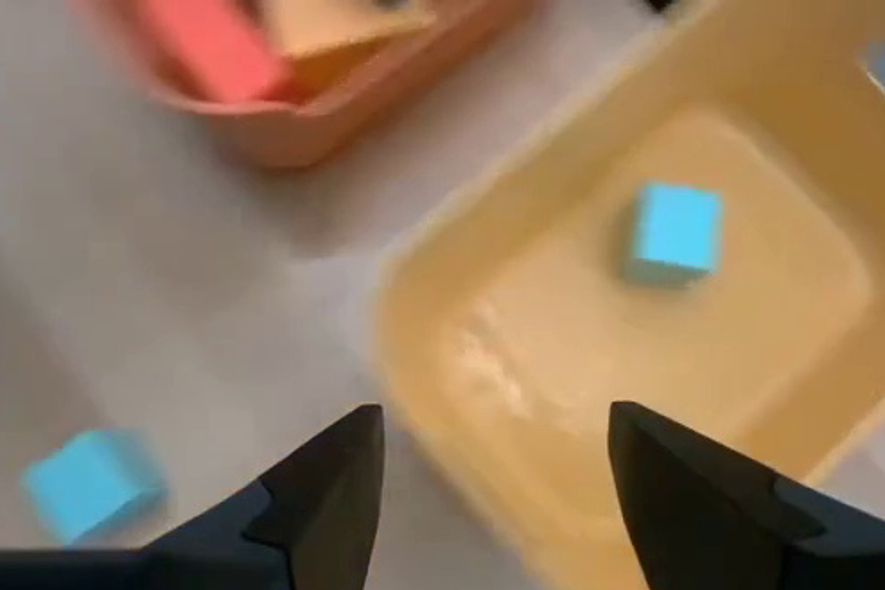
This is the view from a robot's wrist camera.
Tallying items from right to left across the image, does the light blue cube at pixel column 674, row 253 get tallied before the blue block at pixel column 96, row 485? yes
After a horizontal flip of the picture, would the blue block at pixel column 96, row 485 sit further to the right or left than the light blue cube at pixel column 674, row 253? right
